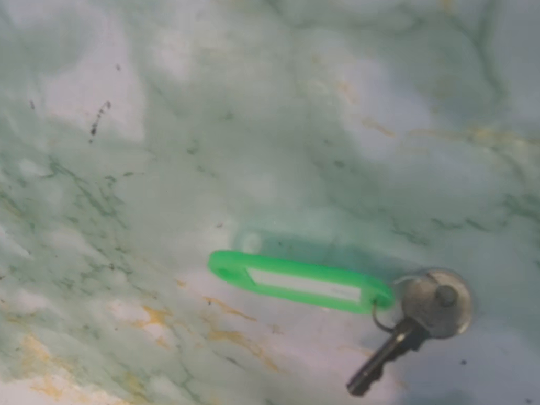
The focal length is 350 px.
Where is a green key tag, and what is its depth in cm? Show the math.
Position in the image: (318, 285)
Opposite edges: (208, 264), (393, 299)
Size in pixels = sqrt((393 - 208)^2 + (299 - 264)^2) = 188 px
Real size ≈ 5.1 cm
Depth = focal length * real size / size in pixels = 350 * 5.1 / 188 = 9.5 cm
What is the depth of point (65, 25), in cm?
9.7
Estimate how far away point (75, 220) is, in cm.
12.0
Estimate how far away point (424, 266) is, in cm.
8.8
